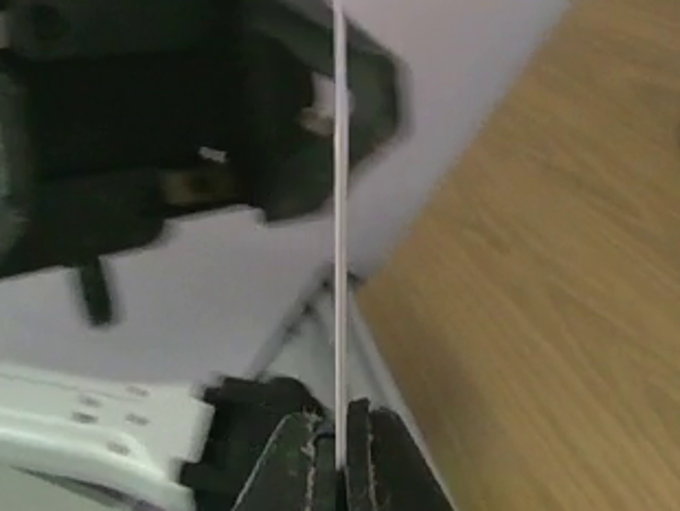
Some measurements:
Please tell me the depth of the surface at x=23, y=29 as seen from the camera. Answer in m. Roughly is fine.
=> 0.19 m.
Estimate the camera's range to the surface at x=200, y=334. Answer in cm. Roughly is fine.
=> It's about 83 cm away.
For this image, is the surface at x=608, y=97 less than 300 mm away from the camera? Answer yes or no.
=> no
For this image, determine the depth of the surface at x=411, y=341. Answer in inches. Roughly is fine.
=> About 26 in.
